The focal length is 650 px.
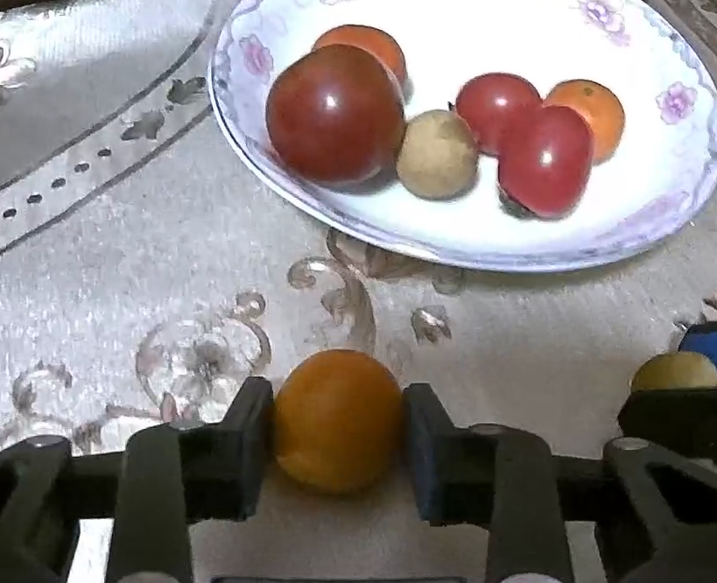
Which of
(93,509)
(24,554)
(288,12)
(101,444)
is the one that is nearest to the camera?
(24,554)

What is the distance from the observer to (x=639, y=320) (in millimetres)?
188

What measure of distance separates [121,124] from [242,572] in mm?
167

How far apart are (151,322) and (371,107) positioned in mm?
88

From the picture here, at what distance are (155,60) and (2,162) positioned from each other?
7.7 centimetres

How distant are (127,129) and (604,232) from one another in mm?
171

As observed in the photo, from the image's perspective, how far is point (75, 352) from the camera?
0.174 metres

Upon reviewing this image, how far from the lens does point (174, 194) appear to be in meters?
0.211

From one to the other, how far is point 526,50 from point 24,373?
222 mm

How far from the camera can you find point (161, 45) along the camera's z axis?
25.4cm

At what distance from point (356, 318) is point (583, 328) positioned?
68 millimetres

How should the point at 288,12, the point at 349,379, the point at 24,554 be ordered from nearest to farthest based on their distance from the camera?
the point at 24,554, the point at 349,379, the point at 288,12

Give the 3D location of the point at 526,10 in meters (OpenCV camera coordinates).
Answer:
(0.073, -0.120, 0.256)

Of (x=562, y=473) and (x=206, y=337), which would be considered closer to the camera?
(x=562, y=473)

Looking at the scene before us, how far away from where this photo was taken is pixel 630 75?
0.233 meters

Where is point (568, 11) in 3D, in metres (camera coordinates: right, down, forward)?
(0.091, -0.118, 0.250)

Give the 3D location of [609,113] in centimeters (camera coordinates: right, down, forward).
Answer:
(8.4, -5.8, 20.0)

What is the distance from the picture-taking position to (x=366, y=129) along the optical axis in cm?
18.0

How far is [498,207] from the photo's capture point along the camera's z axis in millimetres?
202

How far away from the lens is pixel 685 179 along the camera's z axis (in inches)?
7.35

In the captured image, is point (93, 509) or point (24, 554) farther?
point (93, 509)

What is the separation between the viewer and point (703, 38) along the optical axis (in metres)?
0.281

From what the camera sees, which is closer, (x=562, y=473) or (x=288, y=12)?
(x=562, y=473)
